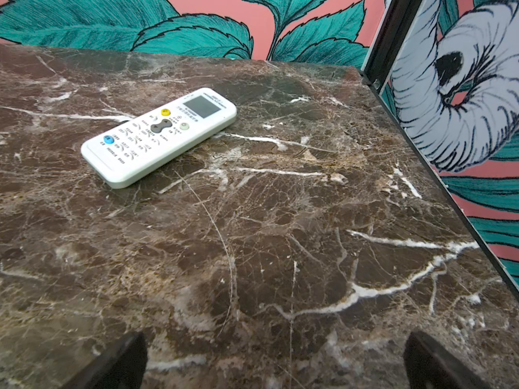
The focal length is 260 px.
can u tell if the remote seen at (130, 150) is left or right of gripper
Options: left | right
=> left
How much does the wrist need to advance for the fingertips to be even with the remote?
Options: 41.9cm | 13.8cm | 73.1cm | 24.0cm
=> 13.8cm
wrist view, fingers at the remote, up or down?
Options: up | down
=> up
